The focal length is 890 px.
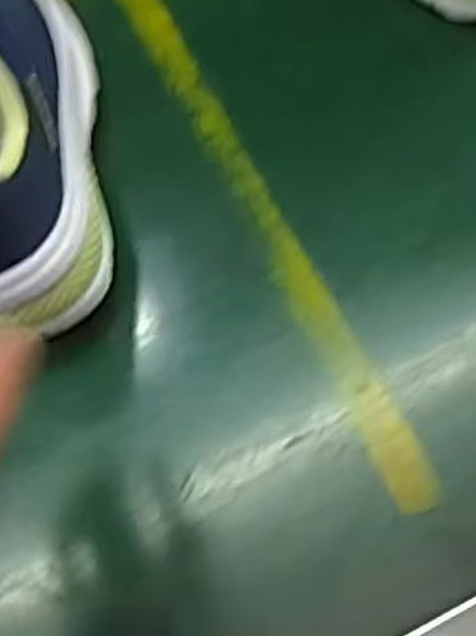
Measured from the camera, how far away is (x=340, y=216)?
410 millimetres

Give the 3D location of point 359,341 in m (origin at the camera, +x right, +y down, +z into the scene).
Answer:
(0.053, 0.010, 0.380)

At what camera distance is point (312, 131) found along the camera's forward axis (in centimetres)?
43.0

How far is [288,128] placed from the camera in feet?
1.42

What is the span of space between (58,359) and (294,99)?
0.17m

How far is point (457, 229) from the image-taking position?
0.40 metres

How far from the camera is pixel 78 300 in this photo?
384 millimetres

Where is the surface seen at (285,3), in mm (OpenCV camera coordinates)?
(26, -161, 465)

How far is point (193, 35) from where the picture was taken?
1.522 ft

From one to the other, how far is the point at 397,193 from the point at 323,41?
94mm

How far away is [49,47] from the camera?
1.425 ft

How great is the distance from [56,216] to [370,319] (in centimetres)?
13.8

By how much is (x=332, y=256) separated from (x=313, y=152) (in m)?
0.06

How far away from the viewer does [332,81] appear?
1.452 feet

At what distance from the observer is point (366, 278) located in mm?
394

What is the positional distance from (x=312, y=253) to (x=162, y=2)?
0.17 metres

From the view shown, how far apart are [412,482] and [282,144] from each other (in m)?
0.18

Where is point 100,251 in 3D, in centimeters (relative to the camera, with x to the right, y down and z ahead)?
(-5.8, -2.8, 39.4)
